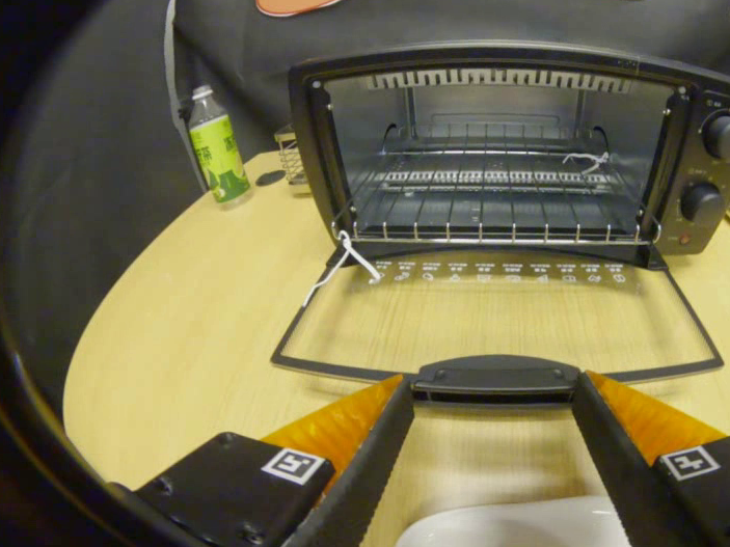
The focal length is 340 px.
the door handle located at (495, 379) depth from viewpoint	5.5 in
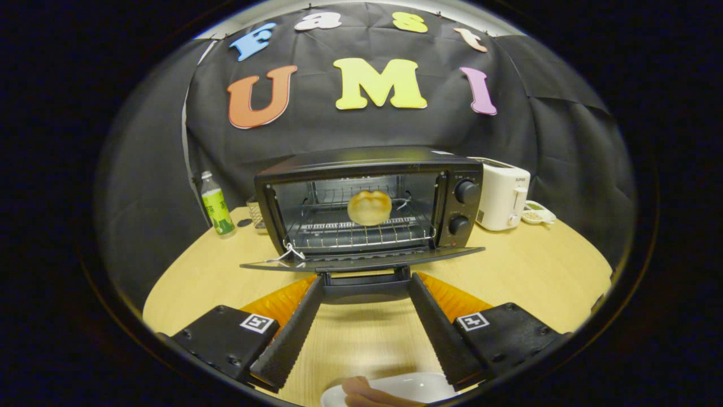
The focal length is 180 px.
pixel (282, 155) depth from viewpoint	22.8 in
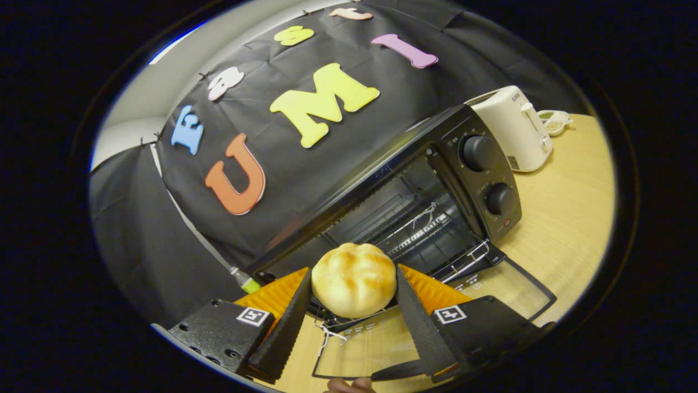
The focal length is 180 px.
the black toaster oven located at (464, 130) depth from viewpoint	4.7 in
